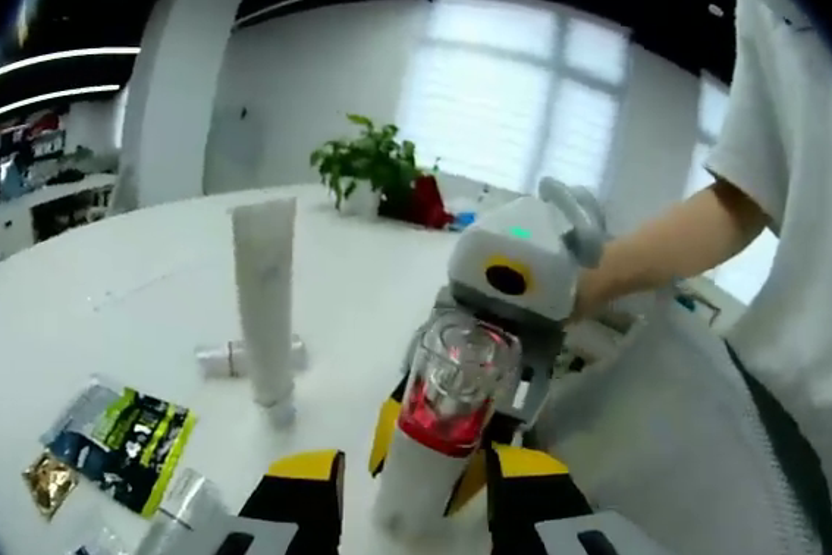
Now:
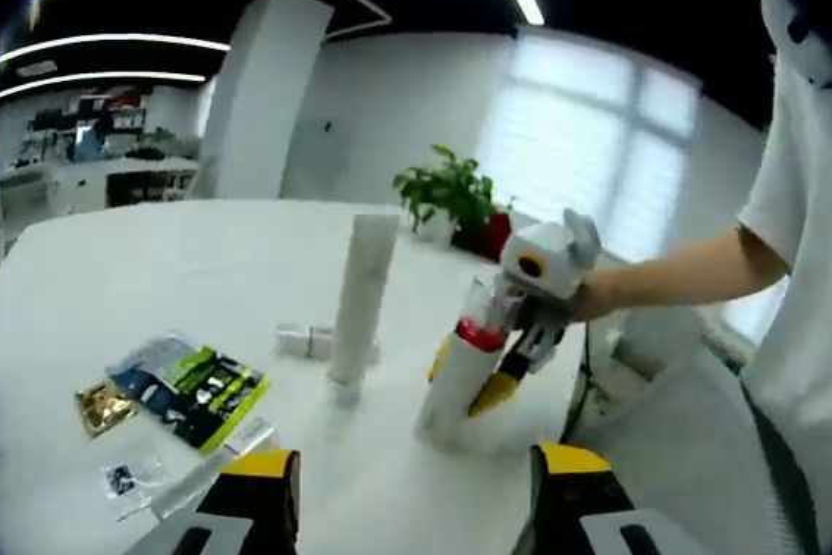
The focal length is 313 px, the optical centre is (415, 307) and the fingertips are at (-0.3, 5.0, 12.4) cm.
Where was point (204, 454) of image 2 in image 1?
[148, 518]
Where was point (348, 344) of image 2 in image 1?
[262, 362]
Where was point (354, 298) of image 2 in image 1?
[255, 306]
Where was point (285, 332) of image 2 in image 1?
[203, 354]
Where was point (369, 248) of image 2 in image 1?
[261, 247]
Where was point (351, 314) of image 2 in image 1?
[256, 325]
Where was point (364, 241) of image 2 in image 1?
[253, 240]
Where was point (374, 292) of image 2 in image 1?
[281, 292]
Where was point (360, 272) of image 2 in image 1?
[255, 276]
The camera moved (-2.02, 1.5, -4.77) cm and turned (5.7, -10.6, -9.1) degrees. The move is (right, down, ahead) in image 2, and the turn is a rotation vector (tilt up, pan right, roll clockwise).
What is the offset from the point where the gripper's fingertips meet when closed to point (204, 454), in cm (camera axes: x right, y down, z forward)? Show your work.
Same point in image 1: (148, 518)
Lens distortion: too large to triangulate
Depth by eye ≈ 18.8 cm
Right of the camera ≈ -16.9 cm
Down from the camera ≈ 11.8 cm
From the fingertips = (right, down, depth) − fingertips = (-16.9, 11.8, 18.8) − (-0.3, 5.0, 12.4) = (-16.6, 6.8, 6.4) cm
Between the fingers? no
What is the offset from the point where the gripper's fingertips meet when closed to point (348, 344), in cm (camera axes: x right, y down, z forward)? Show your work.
Same point in image 1: (262, 362)
Lens distortion: too large to triangulate
Depth by eye ≈ 26.9 cm
Right of the camera ≈ -5.9 cm
Down from the camera ≈ 3.3 cm
From the fingertips = (right, down, depth) − fingertips = (-5.9, 3.3, 26.9) − (-0.3, 5.0, 12.4) = (-5.6, -1.7, 14.5) cm
Between the fingers? no
